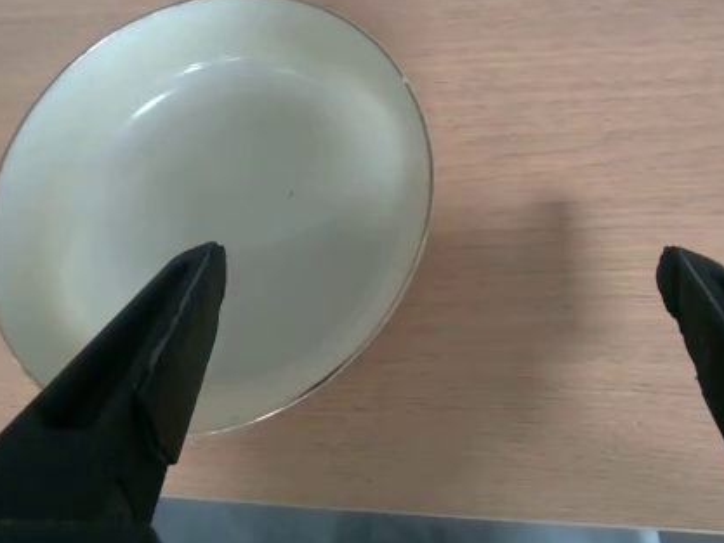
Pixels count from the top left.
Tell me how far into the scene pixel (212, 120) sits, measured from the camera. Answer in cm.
Maybe 22.0cm.
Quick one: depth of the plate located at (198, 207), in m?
The plate located at (198, 207) sits about 0.209m away.
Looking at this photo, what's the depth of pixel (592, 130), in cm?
About 19.0cm.
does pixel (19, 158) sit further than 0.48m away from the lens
Nope.
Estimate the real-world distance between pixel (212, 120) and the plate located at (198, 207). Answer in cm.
My estimate is 3.6cm.
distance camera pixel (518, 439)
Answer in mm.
Its depth is about 162mm.
